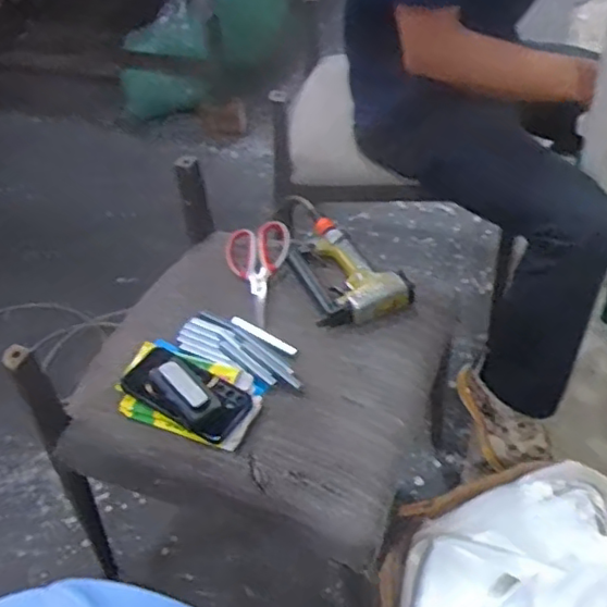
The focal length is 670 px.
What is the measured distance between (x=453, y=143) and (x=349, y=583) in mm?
753

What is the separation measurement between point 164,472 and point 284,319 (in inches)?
10.72

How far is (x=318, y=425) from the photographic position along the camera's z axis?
0.813 m

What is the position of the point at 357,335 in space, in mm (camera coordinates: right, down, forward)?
(73, 44, 906)

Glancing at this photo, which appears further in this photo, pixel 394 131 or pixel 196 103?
pixel 196 103

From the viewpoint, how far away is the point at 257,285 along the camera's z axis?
3.247 feet

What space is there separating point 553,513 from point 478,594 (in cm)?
16.0

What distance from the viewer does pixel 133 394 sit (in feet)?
2.790

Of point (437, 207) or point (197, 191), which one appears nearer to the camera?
point (197, 191)

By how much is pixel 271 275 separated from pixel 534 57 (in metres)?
0.502

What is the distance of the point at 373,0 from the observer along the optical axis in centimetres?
107.8

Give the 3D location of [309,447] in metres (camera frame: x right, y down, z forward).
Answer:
(0.007, 0.173, 0.798)

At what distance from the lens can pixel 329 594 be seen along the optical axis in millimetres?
1113

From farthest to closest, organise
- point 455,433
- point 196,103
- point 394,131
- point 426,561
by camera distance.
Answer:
1. point 196,103
2. point 455,433
3. point 394,131
4. point 426,561

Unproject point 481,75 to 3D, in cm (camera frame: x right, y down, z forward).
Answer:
(26.8, -34.4, 100.6)

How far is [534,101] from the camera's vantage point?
1037mm

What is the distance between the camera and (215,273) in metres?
0.998

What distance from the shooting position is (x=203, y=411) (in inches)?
31.42

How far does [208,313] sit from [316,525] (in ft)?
1.115

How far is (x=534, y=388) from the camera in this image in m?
1.155

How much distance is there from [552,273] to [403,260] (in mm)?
664

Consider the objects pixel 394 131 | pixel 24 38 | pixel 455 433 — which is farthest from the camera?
pixel 24 38
